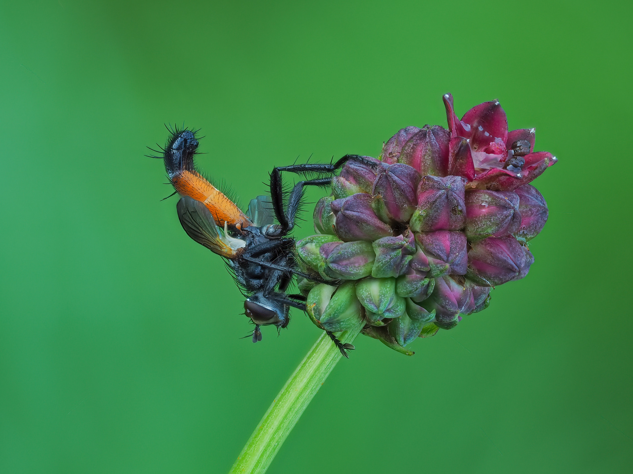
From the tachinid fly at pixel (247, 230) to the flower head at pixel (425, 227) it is 0.013 meters.
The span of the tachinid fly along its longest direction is 0.012 meters.
